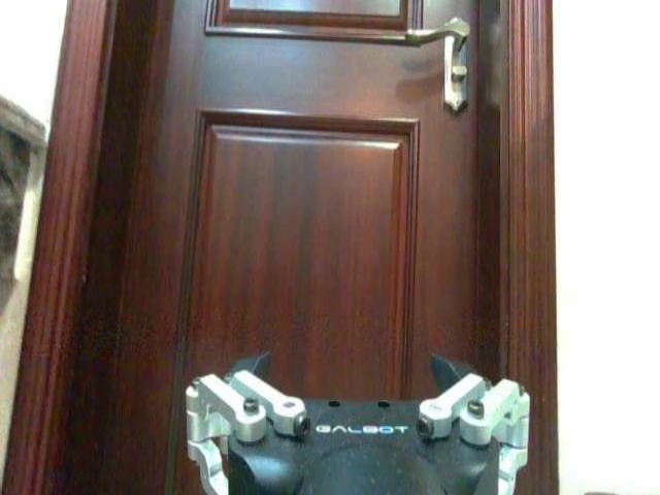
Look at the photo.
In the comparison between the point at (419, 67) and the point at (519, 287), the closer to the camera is the point at (519, 287).
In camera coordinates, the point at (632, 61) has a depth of 0.554 m.
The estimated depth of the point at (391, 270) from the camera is 0.633 m.
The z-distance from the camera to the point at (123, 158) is 0.628 m.
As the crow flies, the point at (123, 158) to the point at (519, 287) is 0.709 m.
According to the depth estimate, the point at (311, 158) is 0.660 m from the camera.
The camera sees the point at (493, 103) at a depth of 0.588 m.
